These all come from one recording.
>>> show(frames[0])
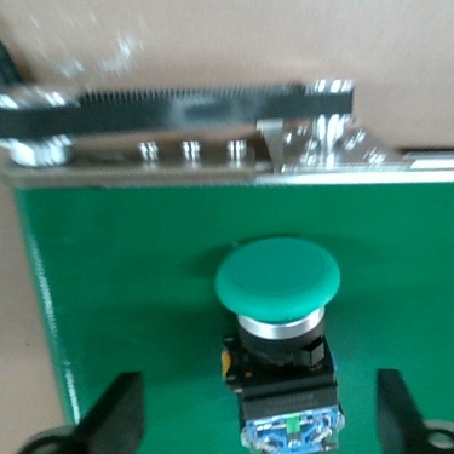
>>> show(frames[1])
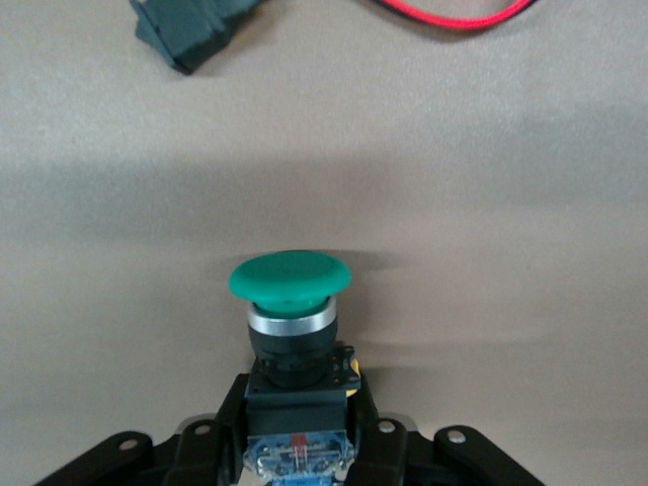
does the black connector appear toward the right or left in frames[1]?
left
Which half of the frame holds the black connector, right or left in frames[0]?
left
